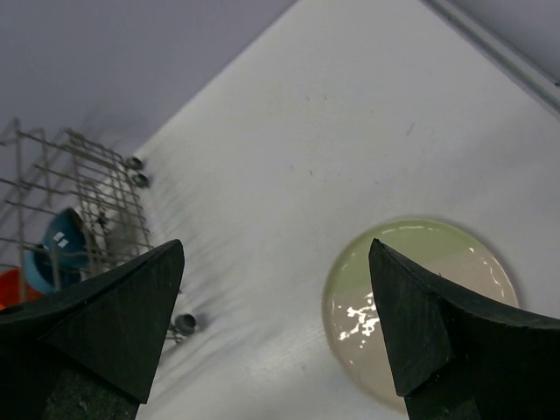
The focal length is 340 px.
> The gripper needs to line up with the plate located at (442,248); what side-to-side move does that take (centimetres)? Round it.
Right by 18 cm.
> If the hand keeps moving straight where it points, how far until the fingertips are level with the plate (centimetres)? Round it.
Approximately 13 cm.
